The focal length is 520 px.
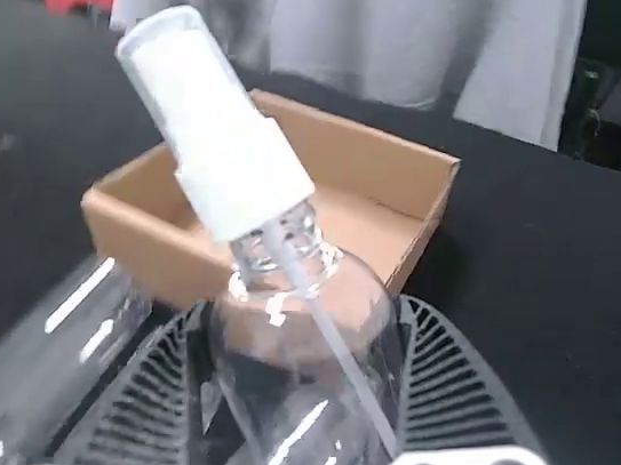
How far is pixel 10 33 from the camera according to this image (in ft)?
1.752

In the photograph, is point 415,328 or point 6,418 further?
point 6,418

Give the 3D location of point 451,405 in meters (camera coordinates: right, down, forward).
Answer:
(0.025, 0.031, 0.093)

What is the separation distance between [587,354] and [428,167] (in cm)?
13.4

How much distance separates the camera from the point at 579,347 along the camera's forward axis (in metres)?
0.275

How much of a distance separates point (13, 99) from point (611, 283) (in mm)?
467

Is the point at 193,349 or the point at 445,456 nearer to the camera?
the point at 445,456

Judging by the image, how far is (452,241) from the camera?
1.090 feet

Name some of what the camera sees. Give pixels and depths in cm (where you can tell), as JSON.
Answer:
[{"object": "clear bottle", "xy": [297, 363]}, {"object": "cardboard box", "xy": [353, 169], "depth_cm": 34.5}]

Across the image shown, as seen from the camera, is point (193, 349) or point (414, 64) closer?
point (193, 349)

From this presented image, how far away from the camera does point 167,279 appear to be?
263mm

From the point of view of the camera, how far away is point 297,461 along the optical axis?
12.1 centimetres

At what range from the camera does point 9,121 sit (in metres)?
0.409

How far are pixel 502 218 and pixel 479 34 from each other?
0.290 m

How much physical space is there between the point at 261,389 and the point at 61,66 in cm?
46.9

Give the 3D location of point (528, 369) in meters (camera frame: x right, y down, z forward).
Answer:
(0.110, 0.069, 0.263)

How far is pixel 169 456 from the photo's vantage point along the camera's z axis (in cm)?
8.5

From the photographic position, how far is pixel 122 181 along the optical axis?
0.921 feet
